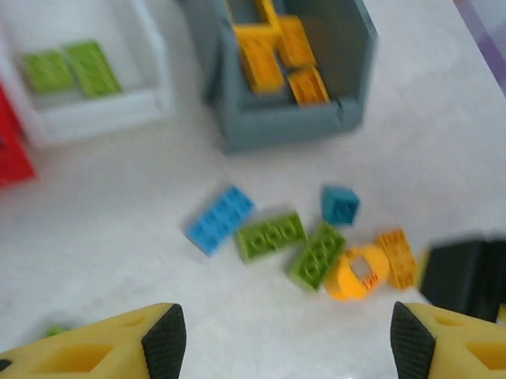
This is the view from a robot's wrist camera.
After turning the image 90 degrees clockwise, is the teal cube at (x=341, y=204) above or below the blue brick at (x=220, y=218)?

below

If a sheet were pulled sideways across the picture so it covered the teal cube at (x=341, y=204) before the blue brick at (x=220, y=218), which side would it come from, left or right?

right

If the left half of the photo were blacked out, could you still see the part of the white bin at (x=154, y=87)?

no

